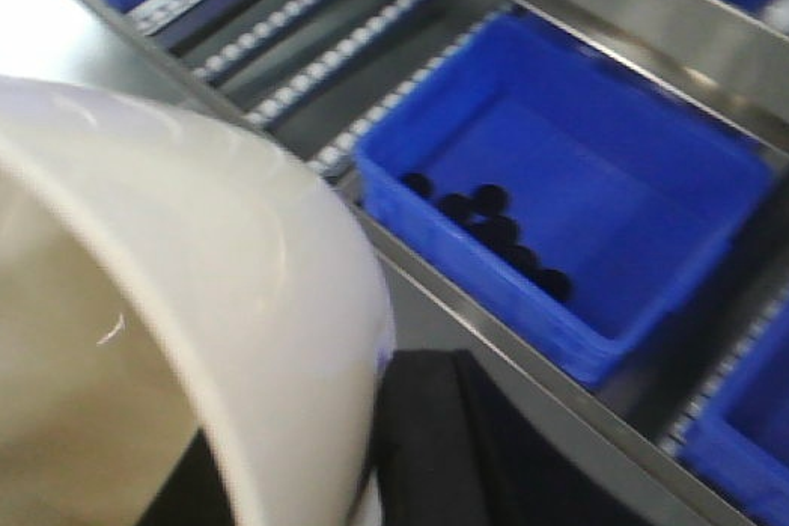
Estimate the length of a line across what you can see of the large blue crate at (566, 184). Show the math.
Real size ≈ 42.5 cm
Endpoints: (430, 77), (695, 287)
Size in the image = √((695 − 430)² + (287 − 77)²) = 338 px
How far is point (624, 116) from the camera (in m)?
1.02
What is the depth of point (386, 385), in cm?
10.9
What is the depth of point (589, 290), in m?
0.98
